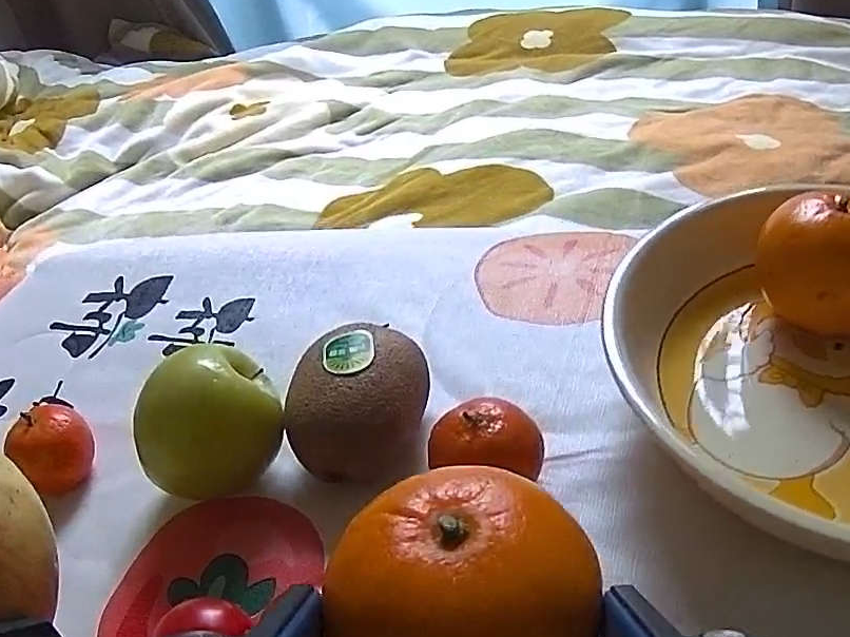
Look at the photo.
Q: A gripper sweeps horizontally across the image from the left edge to the right edge. Which does it pass first, the green apple or the kiwi?
A: the green apple
Q: Suppose something hits the green apple on the side opposite the kiwi. Does the green apple move right or left in the image?
A: right
